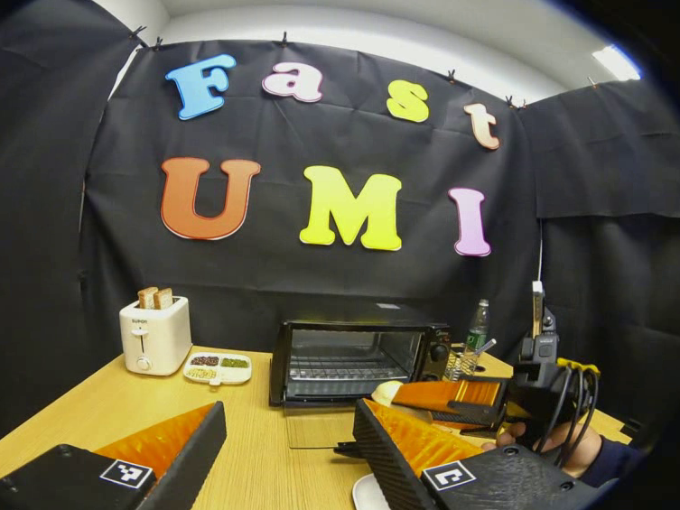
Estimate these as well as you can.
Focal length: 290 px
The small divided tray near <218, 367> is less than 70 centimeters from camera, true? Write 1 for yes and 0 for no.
1
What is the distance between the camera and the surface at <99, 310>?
63.2 centimeters
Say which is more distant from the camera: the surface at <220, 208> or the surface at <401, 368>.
the surface at <220, 208>
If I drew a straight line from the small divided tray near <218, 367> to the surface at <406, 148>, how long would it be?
100.3 centimeters
